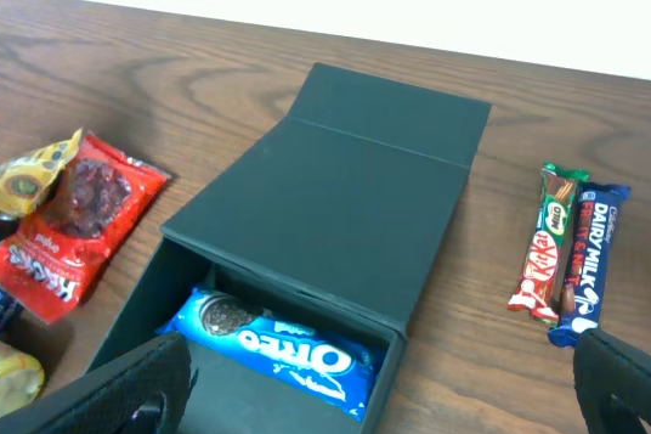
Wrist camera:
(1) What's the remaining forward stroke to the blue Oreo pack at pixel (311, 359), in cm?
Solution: 15.0 cm
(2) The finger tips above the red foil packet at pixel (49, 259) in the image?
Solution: no
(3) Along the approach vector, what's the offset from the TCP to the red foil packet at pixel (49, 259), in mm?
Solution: 242 mm
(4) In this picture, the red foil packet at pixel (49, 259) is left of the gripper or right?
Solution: left
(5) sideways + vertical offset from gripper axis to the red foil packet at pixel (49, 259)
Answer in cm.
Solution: left by 30.9 cm and down by 11.7 cm
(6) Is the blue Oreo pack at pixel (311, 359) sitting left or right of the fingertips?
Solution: left
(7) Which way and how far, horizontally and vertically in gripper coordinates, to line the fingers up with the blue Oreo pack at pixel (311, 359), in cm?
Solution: left by 4.9 cm and down by 14.6 cm
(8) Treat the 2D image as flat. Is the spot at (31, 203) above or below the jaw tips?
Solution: above
